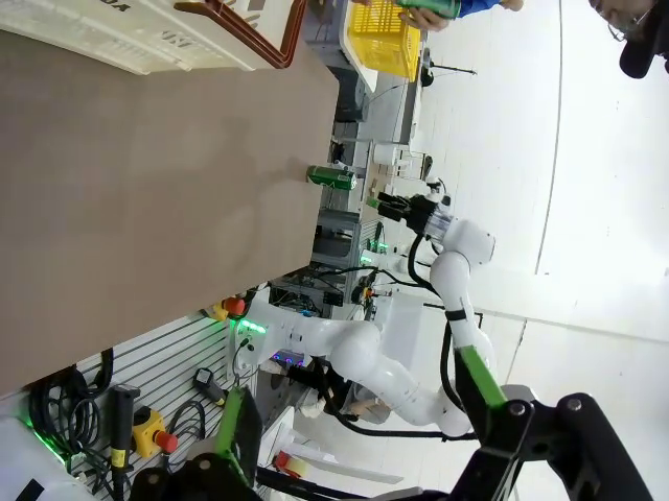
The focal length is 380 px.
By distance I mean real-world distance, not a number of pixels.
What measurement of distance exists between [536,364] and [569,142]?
2.669 m

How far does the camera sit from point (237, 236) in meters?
0.729

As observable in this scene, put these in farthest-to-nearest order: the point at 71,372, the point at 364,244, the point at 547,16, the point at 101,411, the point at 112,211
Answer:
1. the point at 547,16
2. the point at 364,244
3. the point at 101,411
4. the point at 71,372
5. the point at 112,211

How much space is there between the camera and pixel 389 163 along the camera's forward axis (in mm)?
2596

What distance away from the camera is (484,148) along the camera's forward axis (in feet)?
13.259

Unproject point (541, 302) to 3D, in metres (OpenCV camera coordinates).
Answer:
(2.424, 0.533, 3.950)

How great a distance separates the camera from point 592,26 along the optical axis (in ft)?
10.785

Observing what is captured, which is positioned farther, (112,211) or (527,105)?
(527,105)

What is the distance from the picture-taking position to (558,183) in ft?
12.451

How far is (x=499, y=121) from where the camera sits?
12.941 ft

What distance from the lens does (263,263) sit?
0.872m

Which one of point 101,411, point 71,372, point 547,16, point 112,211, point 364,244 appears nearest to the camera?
point 112,211

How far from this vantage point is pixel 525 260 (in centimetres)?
401.5

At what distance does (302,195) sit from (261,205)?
9.49 inches

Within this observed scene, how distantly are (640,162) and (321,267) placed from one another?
3962 millimetres

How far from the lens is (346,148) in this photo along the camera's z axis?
393.8cm

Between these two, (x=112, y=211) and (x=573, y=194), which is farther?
(x=573, y=194)

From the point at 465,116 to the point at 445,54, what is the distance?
0.826m

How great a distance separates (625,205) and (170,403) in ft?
15.637

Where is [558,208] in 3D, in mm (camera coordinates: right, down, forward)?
(2590, -559, 3824)

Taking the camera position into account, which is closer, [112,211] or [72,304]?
[72,304]

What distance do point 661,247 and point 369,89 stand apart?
14.028 ft

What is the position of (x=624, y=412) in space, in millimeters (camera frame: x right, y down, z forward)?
(3707, 1999, 3507)
